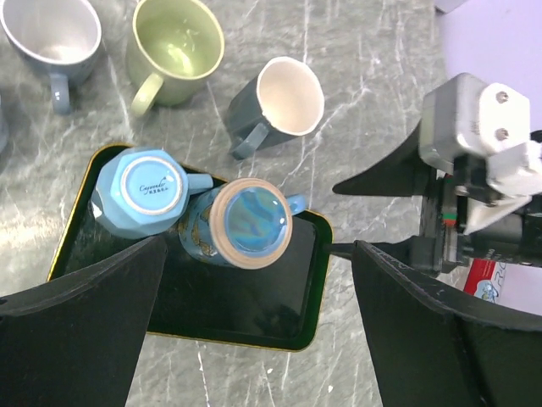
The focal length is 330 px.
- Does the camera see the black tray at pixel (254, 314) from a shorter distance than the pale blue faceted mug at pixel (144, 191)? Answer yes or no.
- no
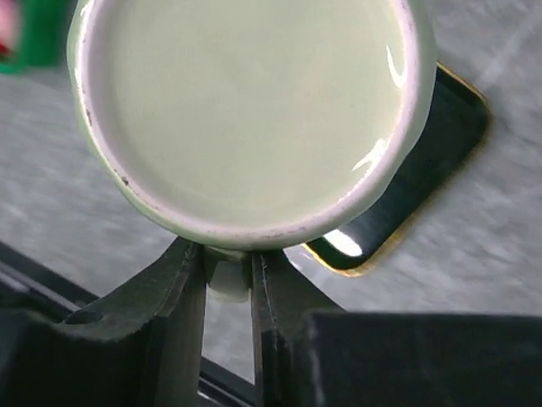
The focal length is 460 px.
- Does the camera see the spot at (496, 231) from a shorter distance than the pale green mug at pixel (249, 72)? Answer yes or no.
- no
